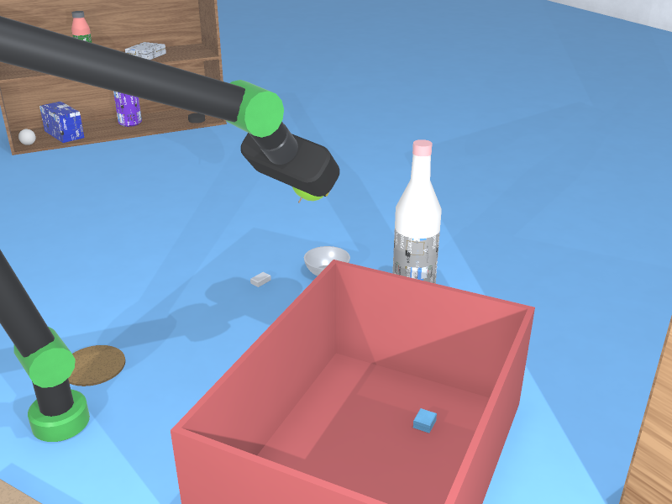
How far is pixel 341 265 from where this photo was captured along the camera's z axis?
1.05m

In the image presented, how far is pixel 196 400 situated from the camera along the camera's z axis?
1047 millimetres

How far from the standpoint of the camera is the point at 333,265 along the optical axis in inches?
41.45

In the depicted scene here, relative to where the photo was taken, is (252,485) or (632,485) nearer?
(252,485)

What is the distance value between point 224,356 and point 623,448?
601mm

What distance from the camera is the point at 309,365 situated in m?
1.05

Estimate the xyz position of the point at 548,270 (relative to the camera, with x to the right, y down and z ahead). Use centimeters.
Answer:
(40.8, 3.6, 136.9)

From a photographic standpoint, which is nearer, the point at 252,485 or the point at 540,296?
the point at 252,485

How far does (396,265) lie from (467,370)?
248mm

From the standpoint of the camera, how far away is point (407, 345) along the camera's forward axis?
106.9 centimetres

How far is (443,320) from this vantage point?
40.16 inches

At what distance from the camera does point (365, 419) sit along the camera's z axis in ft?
3.30

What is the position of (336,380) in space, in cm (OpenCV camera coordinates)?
(0.1, 19.6, 108.0)

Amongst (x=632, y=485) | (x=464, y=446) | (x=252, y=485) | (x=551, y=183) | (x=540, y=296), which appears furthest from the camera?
(x=551, y=183)

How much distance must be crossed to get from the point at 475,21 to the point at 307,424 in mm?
2810

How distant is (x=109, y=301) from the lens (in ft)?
4.18

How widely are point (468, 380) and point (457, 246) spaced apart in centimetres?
45.4
